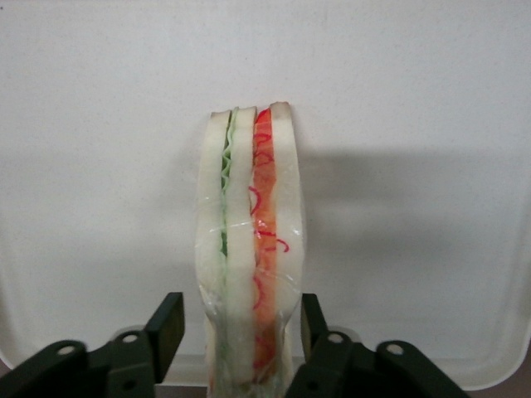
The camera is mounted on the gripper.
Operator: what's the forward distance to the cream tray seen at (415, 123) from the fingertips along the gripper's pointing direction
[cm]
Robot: Looks like 3.8 cm.
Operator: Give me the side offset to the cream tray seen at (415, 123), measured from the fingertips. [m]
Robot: Maybe 0.098 m right.
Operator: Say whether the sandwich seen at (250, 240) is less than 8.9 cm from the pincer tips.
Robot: yes
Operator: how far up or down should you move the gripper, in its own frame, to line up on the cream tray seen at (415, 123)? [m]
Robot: Go 0.093 m up.
